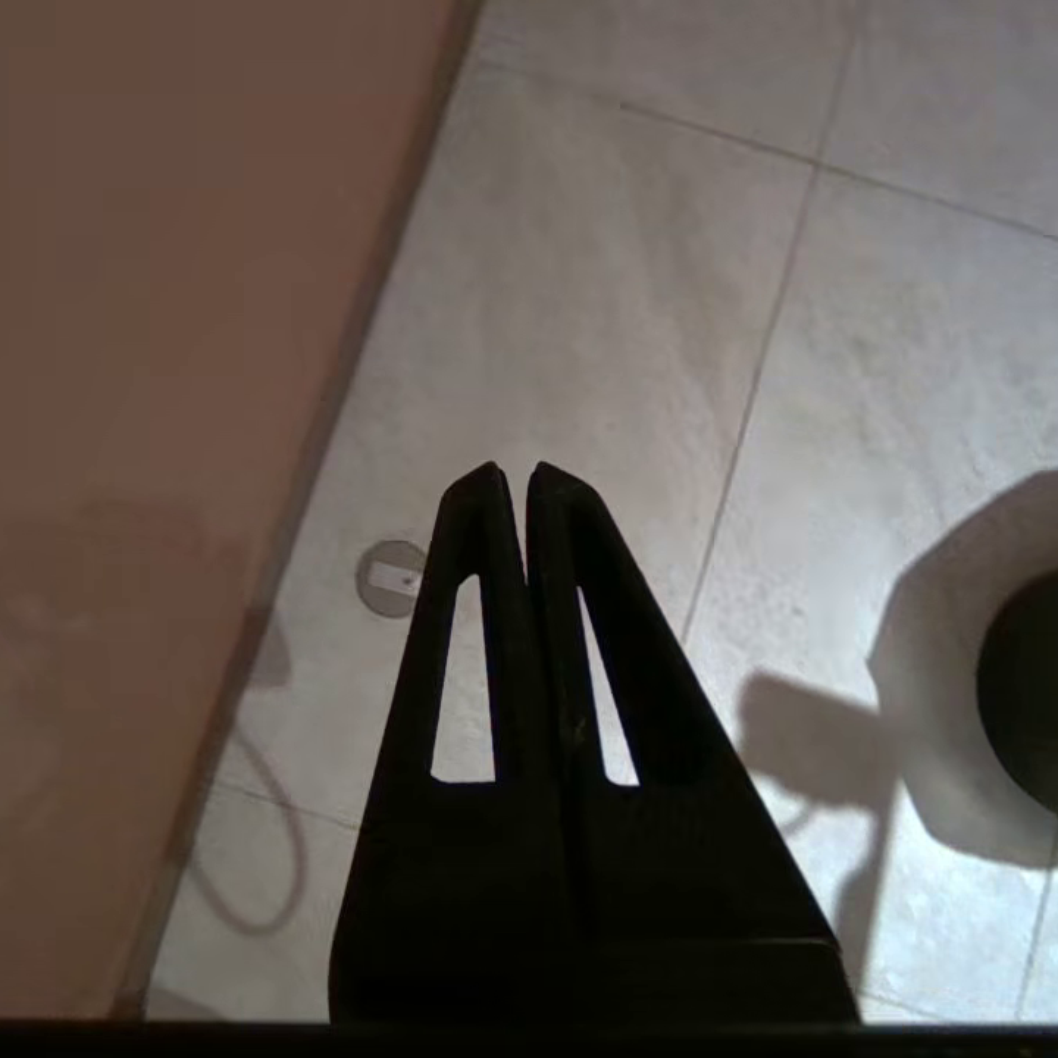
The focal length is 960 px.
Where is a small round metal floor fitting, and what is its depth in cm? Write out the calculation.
Pixel: (390, 575)
Opposite edges: (380, 615), (395, 540)
Apparent span = √((395 − 380)² + (615 − 540)²) = 76 px
True span ≈ 5.8 cm
Depth = focal length × true span / apparent span = 960 × 5.8 / 76 = 73.3 cm
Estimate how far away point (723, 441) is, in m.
0.746
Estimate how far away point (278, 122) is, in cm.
46.9
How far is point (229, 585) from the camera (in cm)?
61.2
